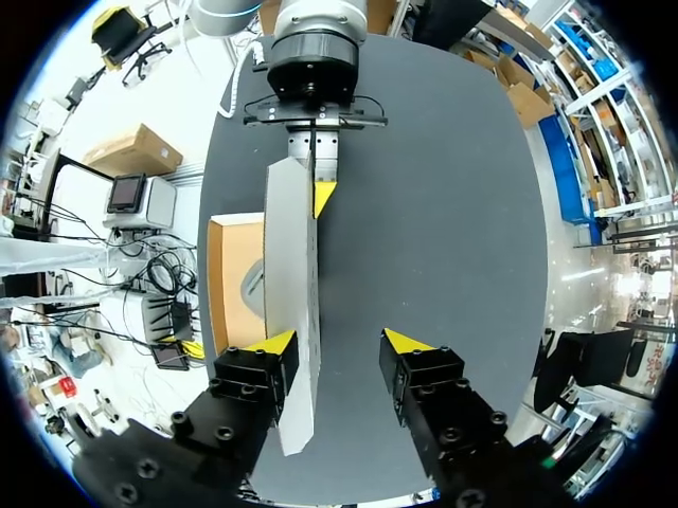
### In this picture, how far from the camera is the point at [483, 196]?
A: 177.4cm B: 58.9cm C: 102.2cm D: 33.9cm
D

### From this vantage point, how far off is the lid at [291, 275]?
A: 26.5cm B: 12.6cm
B

### Please estimate how far the point at [315, 443] lies from the lid at [291, 275].
A: 37.0cm B: 73.9cm C: 147.6cm
A

### Which sits further from the lens, the point at [315, 443] or the point at [510, 239]?
A: the point at [510, 239] B: the point at [315, 443]
A

### How much farther away does the point at [196, 163] sit than the point at [271, 135]?
A: 68.3cm B: 145.5cm
A

### What distance separates the point at [358, 287] from the point at [196, 163]?
A: 69.6cm B: 122.4cm C: 22.5cm D: 39.6cm
B

### Distance of the point at [358, 287] from the lens?
A: 151.0cm B: 68.6cm C: 14.2cm D: 31.2cm
D

### Compute the depth of the point at [410, 274] in camera coordinates.
A: 32.0cm B: 15.3cm C: 46.1cm D: 22.1cm
A

